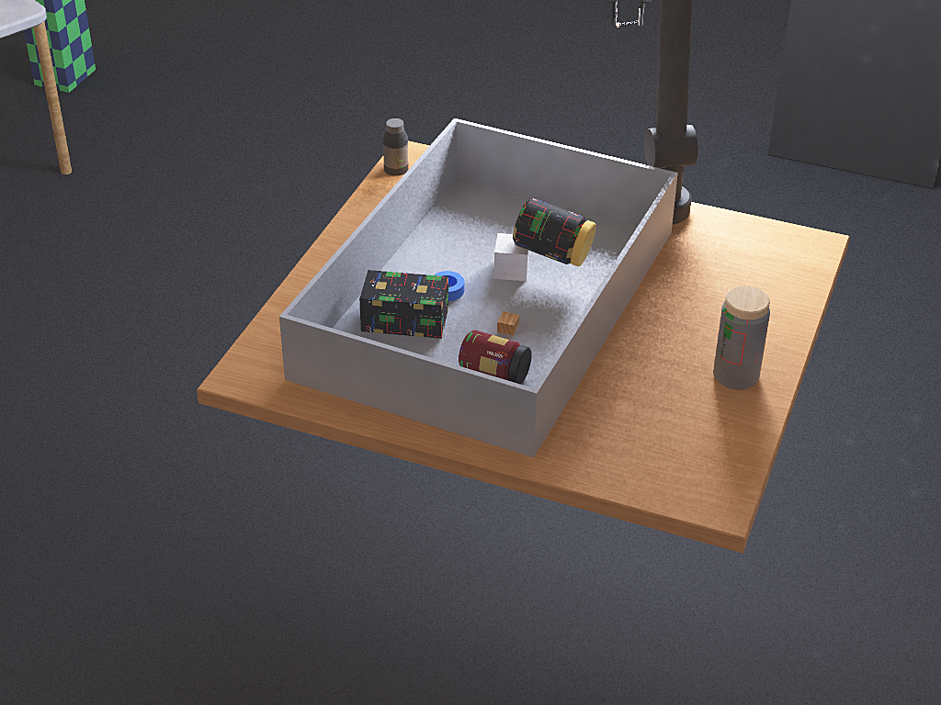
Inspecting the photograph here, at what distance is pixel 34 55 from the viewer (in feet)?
14.24

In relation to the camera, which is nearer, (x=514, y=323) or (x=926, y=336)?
(x=514, y=323)

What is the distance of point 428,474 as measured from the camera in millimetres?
3223

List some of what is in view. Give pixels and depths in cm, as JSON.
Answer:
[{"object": "cube", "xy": [510, 259], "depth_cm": 249.0}]

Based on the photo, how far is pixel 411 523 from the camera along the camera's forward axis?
3114 millimetres

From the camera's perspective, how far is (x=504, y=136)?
2641 mm

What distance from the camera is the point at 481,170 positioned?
8.873ft

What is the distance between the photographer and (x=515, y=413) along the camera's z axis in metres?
2.17

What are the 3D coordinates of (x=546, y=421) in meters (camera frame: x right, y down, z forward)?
(0.107, 0.098, 2.213)

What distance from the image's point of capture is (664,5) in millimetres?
2459

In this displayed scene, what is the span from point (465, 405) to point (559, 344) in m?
0.26

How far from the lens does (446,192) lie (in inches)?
106.63

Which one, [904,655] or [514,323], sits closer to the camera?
[514,323]

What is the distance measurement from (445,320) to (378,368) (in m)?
0.23

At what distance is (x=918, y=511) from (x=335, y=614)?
1184mm

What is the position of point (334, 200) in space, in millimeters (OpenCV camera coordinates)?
(-344, -386, 3985)

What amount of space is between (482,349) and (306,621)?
2.846 feet

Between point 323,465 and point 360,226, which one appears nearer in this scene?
point 360,226
